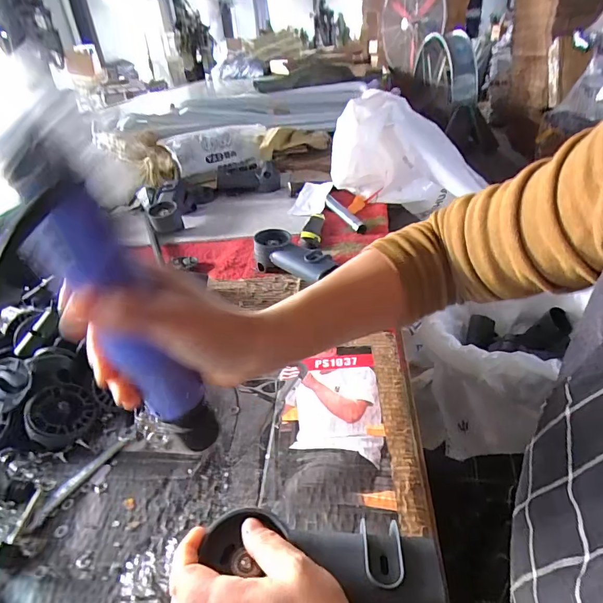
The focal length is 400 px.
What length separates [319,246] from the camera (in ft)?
2.535

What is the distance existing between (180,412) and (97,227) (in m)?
0.126

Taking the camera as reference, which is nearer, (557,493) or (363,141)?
(557,493)

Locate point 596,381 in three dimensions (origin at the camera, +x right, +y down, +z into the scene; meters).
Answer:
(0.154, 0.042, 0.209)

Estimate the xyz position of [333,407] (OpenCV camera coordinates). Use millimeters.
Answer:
(35, 115, 433)

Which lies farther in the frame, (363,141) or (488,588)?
(363,141)

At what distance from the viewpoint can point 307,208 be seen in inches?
36.46

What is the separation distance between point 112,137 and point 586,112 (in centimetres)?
239.1

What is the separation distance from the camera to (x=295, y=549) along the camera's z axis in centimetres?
25.5

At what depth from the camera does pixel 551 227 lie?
23.9 cm

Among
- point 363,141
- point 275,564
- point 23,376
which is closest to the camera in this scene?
point 275,564

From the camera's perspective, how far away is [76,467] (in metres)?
0.398

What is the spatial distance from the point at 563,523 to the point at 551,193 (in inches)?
7.10

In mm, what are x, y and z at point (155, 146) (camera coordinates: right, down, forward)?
(-377, -401, 1030)

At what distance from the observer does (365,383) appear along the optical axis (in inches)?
17.86

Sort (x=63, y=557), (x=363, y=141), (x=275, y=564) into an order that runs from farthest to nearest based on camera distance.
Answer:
(x=363, y=141) → (x=63, y=557) → (x=275, y=564)

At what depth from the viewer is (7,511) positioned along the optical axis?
1.166 ft

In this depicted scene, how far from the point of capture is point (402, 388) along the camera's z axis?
1.463ft

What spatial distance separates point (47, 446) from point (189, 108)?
1264 millimetres

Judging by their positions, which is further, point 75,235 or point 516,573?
point 516,573

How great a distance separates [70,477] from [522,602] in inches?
15.14

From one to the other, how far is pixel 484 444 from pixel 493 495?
0.311 m

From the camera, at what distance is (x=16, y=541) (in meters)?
0.339
